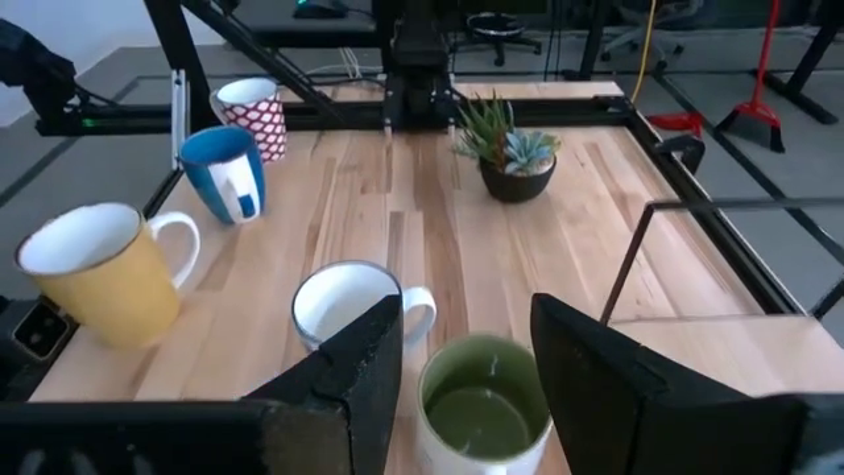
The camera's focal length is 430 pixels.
If the camera fired its flash, would the patterned mug at x=244, y=100 catch less of that light than the olive green mug at x=482, y=407?
yes
If an editor dragged the two together until they overlapped, respecting occlusion by depth, which of the patterned mug at x=244, y=100 or the olive green mug at x=482, y=407 would get covered?
the patterned mug
Sweeping a vertical line from the image's left edge toward its right, would it reach the patterned mug at x=244, y=100 before the olive green mug at x=482, y=407?
yes
Sorting the image centre and the patterned mug at x=244, y=100 by x descending, which comes first, the centre or the object?
the centre
To set a cup at the far left of the pair in the image, next to which object should it go, the olive green mug at x=482, y=407 or the blue-and-white mug at x=212, y=144?
the blue-and-white mug
